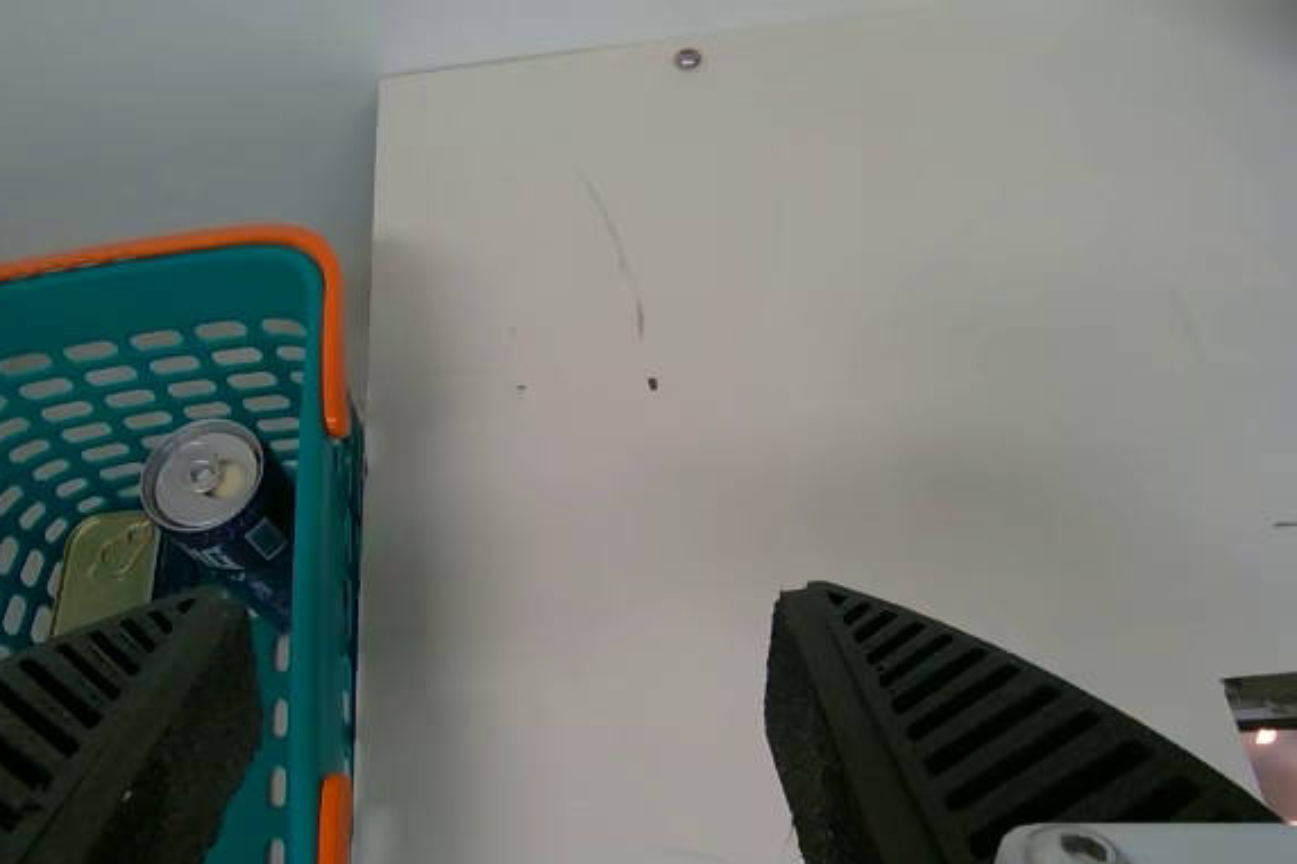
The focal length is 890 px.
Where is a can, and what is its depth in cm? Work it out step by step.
Pixel: (216, 493)
Opposite edges: (201, 563), (282, 469)
Size in the image = sqrt((282 - 201)^2 + (563 - 469)^2) = 124 px
Physical size ≈ 5.3 cm
Distance = focal length * physical size / size in the image = 890 * 5.3 / 124 = 38.0 cm
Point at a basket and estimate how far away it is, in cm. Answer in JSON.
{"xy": [19, 386], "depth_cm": 44.7}
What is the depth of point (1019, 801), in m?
0.078
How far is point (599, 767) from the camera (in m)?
0.321
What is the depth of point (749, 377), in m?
0.385
